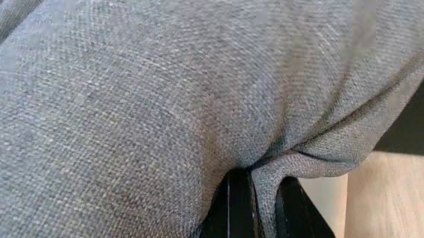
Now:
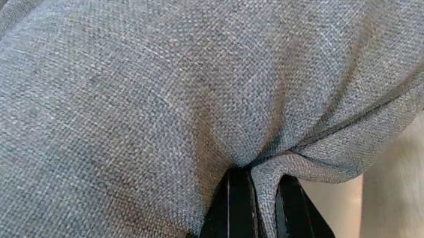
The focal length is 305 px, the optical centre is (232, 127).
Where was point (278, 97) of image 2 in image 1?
moved
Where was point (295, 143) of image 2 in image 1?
moved
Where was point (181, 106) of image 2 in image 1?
moved
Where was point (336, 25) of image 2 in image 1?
moved
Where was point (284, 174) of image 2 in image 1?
on the gripper
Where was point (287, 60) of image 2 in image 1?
moved
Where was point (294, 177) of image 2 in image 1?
on the gripper
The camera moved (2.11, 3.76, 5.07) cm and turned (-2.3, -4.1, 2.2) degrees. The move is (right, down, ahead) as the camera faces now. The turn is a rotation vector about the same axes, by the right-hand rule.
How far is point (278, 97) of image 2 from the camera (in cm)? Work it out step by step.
Match in image 1: it moved, so can't triangulate
Depth by eye ≈ 7.6 cm
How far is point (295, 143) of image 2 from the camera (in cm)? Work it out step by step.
Match in image 1: it moved, so can't triangulate
Depth by eye ≈ 9.2 cm
